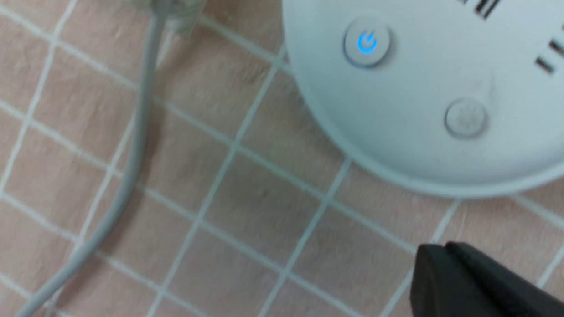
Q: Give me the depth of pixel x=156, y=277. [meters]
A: 0.201 m.
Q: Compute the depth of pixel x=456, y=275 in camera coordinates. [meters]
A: 0.099 m.
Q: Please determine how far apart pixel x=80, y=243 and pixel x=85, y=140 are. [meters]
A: 0.052 m.
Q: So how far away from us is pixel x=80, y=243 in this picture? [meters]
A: 0.205 m.
